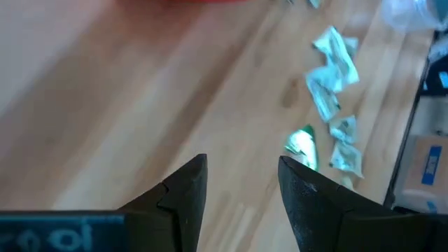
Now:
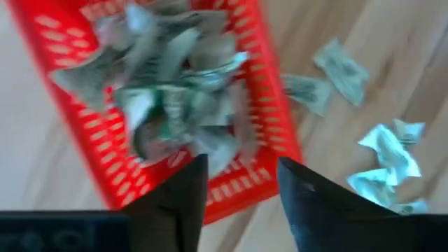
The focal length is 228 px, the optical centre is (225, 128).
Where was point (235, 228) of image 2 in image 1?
[204, 92]
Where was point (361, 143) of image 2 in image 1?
[317, 45]
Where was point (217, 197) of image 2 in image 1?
out of view
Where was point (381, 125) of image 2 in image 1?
[332, 30]
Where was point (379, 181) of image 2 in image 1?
[327, 89]
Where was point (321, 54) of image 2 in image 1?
out of view
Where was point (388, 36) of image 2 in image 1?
out of view
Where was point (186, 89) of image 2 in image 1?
out of view
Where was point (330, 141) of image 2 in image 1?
[293, 34]
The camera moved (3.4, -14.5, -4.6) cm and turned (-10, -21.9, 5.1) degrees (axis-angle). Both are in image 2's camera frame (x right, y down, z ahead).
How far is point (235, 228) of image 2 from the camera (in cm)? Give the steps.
Same point in image 1: (204, 92)
Lens distortion: small
Without the rotation = (204, 92) rotated by (10, 21.9, -5.1) degrees = (289, 45)
Parallax in y = 45 - 228 = -183 px
Pixels from centre = 45 - 128 = -83 px
Depth = (focal length * move down - pixels from centre * move ahead) / parallax = (228 * (-14.5) - (-83) * (-4.6)) / (-183) = (-3306 - 381.8) / (-183) = -3687.8 / (-183) = 20.2 cm
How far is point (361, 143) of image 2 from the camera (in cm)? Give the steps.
Same point in image 1: (317, 45)
Lens distortion: small
Without the rotation = (317, 45) rotated by (10, 21.9, -5.1) degrees = (449, -55)
Parallax in y = -55 - 143 = -198 px
Pixels from centre = -55 - 128 = -183 px
Depth = (focal length * move down - pixels from centre * move ahead) / parallax = (228 * (-14.5) - (-183) * (-4.6)) / (-198) = (-3306 - 841.8) / (-198) = -4147.8 / (-198) = 20.9 cm
